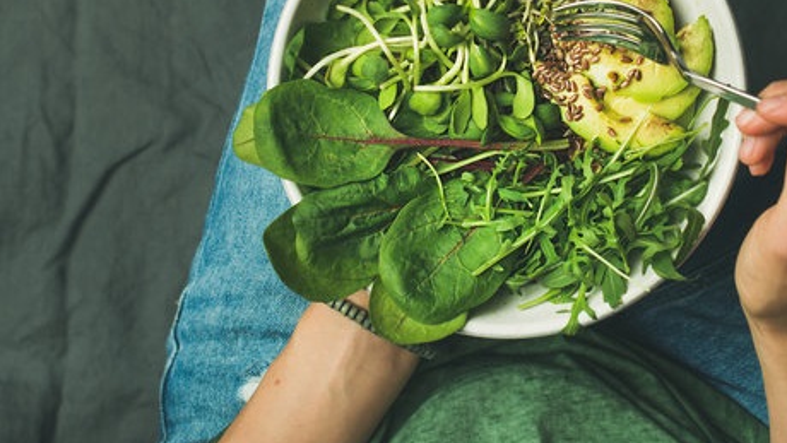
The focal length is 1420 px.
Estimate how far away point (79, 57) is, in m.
0.788
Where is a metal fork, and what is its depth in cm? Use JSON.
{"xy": [666, 52], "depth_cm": 53.1}
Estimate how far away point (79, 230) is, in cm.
77.5
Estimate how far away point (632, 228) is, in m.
0.525
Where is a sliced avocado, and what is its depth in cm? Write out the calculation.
Position in the image: (611, 122)
Edge pixels: (562, 105), (673, 142)
Apparent size = √((673 - 562)² + (142 - 105)²) = 117 px
True size ≈ 4.4 cm
Distance from the camera = focal length · true size / apparent size = 1420 · 4.4 / 117 = 53.4 cm
